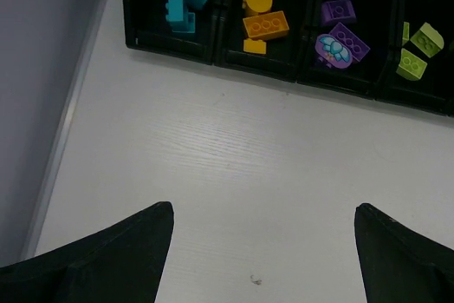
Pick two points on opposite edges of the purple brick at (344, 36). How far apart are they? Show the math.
Physical size ≈ 6.6 cm
Edge pixels: (334, 26), (364, 56)
Size in the image = √((364 − 334)² + (56 − 26)²) = 42 px
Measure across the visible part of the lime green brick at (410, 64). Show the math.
Physical size ≈ 3.9 cm
Edge pixels: (404, 77), (415, 55)
Size in the image = √((415 − 404)² + (77 − 55)²) = 25 px
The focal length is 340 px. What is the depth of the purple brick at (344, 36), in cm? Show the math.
Depth = focal length × physical size / size in the image = 340 × 6.6 / 42 = 53.4 cm
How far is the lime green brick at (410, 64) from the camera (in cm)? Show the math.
Depth = focal length × physical size / size in the image = 340 × 3.9 / 25 = 53.0 cm
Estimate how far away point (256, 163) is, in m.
0.487
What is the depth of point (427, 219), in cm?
51.0
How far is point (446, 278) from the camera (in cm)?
6.9
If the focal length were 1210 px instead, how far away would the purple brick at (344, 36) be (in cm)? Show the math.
Depth = focal length × physical size / size in the image = 1210 × 6.6 / 42 = 190.1 cm
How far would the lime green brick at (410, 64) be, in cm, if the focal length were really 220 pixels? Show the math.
Depth = focal length × physical size / size in the image = 220 × 3.9 / 25 = 34.3 cm
